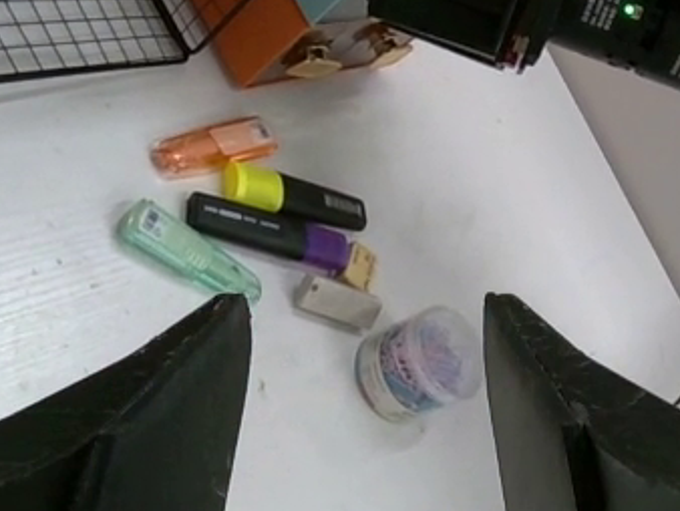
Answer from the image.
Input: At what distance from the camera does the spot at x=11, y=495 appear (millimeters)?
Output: 62 mm
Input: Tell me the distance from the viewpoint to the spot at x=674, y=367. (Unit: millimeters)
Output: 762 mm
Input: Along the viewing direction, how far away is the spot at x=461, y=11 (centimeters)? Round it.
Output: 43 cm
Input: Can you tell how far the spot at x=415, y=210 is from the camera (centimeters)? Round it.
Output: 59 cm
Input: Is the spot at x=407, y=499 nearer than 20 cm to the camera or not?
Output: no
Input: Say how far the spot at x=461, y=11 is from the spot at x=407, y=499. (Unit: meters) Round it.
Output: 0.29 m
